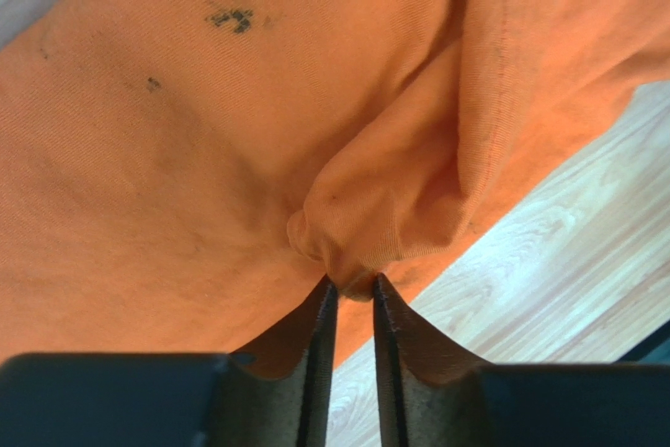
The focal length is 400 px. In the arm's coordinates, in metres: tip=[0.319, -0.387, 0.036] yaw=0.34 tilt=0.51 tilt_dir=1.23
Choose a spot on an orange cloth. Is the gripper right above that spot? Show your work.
Orange cloth: pixel (195, 137)
Spot straight below the gripper: (354, 278)
Gap right in the image ≈ -0.046 m
Gap up in the image ≈ 0.055 m
Image right, in the arm's axes = (cos(yaw), sin(yaw)) = (cos(0.34), sin(0.34)) = (0.943, 0.333)
Image up, in the arm's axes = (-sin(yaw), cos(yaw)) = (-0.333, 0.943)
Move = gap right * image right + gap up * image up = -0.046 * (0.943, 0.333) + 0.055 * (-0.333, 0.943) = (-0.062, 0.037) m
New position = tip + move = (0.319, -0.387) + (-0.062, 0.037) = (0.257, -0.350) m
Length of the move = sqrt((-0.062)^2 + 0.037^2) = 0.072 m
Lined up (within 0.02 m)? 0.072 >= 0.02, so no
